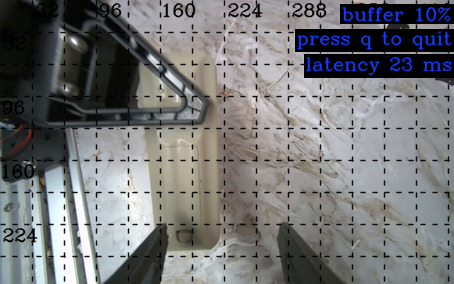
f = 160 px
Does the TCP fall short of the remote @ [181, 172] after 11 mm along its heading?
Yes.

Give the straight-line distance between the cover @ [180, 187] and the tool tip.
36 mm.

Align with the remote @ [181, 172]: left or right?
Left.

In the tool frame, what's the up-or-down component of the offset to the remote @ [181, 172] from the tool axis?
23 mm up.

